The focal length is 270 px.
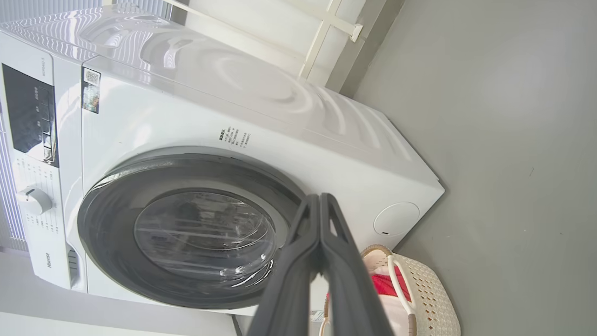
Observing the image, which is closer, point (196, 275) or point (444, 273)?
point (444, 273)

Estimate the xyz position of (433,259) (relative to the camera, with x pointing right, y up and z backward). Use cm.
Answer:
(31.0, -21.1, -58.3)

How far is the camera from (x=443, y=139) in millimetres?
667

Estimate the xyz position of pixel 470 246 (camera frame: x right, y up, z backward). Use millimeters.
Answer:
(347, -159, -507)

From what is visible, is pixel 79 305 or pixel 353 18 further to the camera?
pixel 79 305

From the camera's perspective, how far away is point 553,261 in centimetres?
36.7

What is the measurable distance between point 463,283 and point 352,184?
0.30 metres

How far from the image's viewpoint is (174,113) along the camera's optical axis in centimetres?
44.4

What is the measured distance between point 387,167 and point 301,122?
202mm

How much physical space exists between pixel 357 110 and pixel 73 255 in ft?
2.75

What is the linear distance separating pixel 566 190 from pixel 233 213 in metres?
0.62

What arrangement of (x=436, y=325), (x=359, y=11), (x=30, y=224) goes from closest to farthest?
(x=436, y=325)
(x=30, y=224)
(x=359, y=11)

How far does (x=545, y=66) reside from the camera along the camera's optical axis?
1.533ft

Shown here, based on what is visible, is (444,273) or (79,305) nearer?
(444,273)

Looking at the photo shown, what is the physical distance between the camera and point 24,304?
156.4cm

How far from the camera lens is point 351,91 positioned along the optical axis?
130.5cm

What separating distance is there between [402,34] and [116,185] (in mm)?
1076

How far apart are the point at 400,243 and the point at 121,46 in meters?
0.77

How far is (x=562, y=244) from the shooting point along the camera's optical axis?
362 mm

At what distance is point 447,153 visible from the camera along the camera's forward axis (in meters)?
0.64

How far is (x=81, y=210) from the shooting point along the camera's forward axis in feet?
1.59

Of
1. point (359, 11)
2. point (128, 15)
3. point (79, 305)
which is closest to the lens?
point (128, 15)

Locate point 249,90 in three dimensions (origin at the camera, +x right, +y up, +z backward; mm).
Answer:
(-106, 167, -586)
